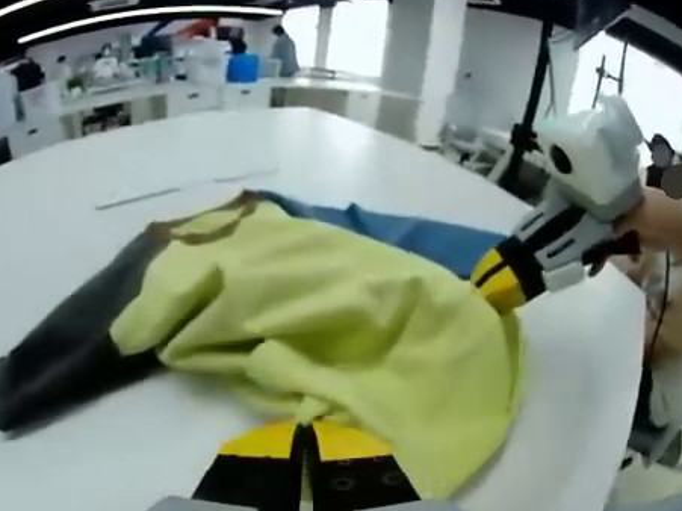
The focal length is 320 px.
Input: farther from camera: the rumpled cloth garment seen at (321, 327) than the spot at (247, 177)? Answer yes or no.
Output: no
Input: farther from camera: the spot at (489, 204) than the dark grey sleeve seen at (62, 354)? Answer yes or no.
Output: yes
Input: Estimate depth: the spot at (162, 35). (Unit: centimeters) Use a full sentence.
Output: From the lens, the spot at (162, 35) is about 415.6 cm away.
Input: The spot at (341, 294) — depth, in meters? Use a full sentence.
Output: The estimated depth of the spot at (341, 294) from the camera is 0.185 m.
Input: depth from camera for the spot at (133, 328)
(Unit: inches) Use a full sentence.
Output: The z-distance from the camera to the spot at (133, 328) is 6.3 in.
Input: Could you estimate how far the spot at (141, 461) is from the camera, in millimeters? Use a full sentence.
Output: Looking through the camera, the spot at (141, 461) is about 121 mm away.
